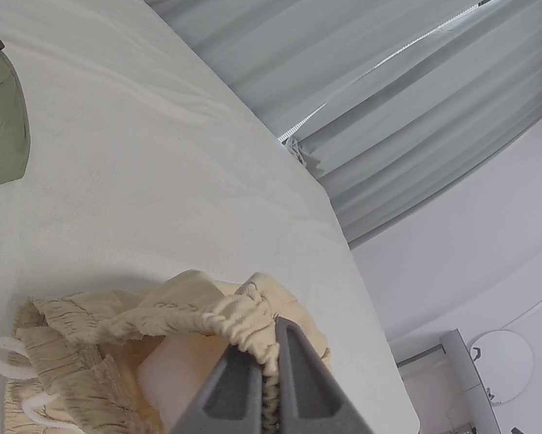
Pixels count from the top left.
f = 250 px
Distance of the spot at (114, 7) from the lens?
18.6 inches
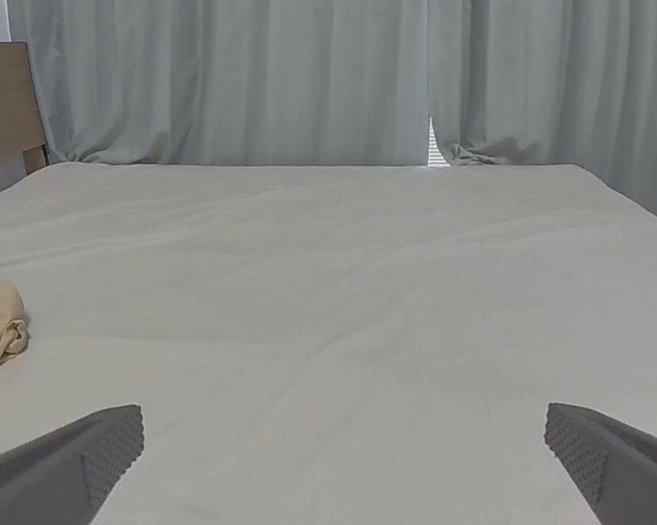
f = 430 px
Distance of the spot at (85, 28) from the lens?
50.4 inches
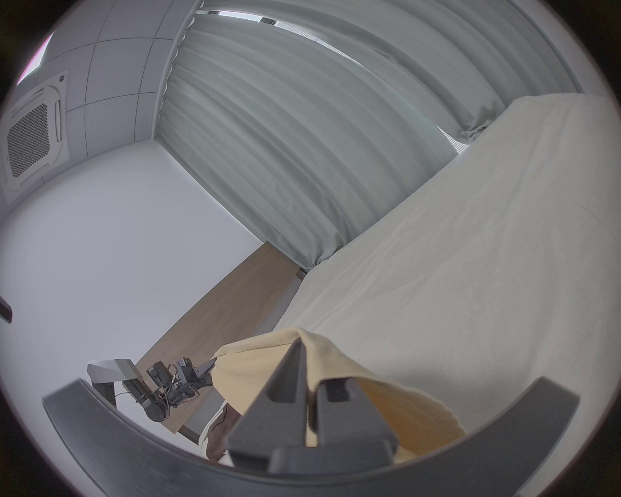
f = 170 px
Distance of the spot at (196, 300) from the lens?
37.8 inches
